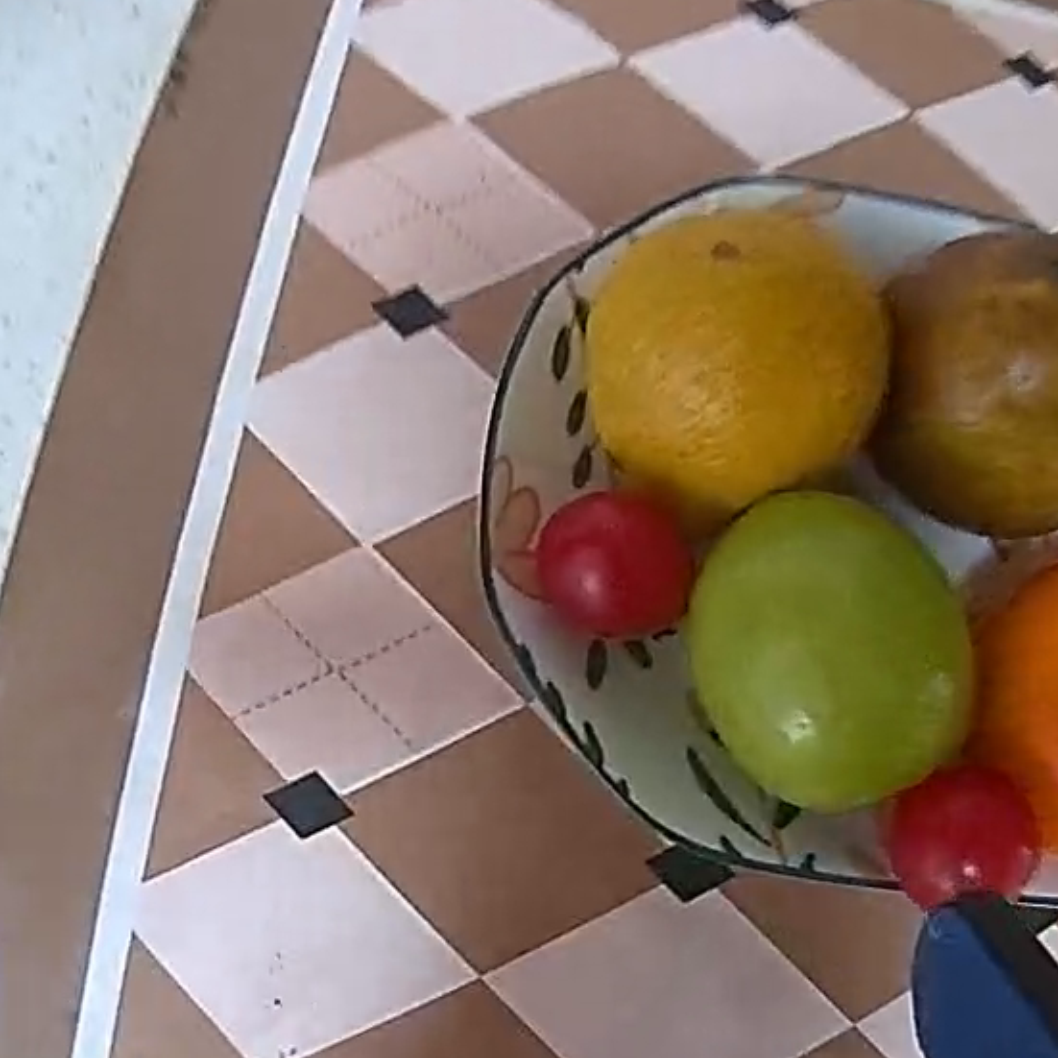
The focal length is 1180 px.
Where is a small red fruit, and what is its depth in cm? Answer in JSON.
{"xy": [609, 552], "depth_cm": 22.1}
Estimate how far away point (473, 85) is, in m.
0.30
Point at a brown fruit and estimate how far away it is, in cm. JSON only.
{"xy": [1014, 406], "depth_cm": 20.2}
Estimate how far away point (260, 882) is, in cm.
24.5
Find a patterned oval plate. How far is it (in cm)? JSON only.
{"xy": [621, 699], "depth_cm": 23.5}
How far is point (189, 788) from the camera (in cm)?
25.1
